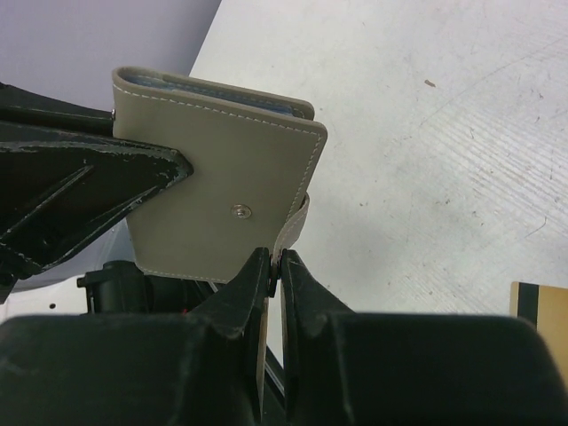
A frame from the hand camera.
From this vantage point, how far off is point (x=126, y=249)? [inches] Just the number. 28.2
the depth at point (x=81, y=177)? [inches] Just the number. 5.4
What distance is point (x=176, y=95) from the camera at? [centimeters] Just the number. 12.2
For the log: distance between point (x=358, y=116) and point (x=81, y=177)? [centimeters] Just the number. 30.0
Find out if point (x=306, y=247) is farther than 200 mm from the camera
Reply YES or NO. YES.
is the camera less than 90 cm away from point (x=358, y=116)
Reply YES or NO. YES.
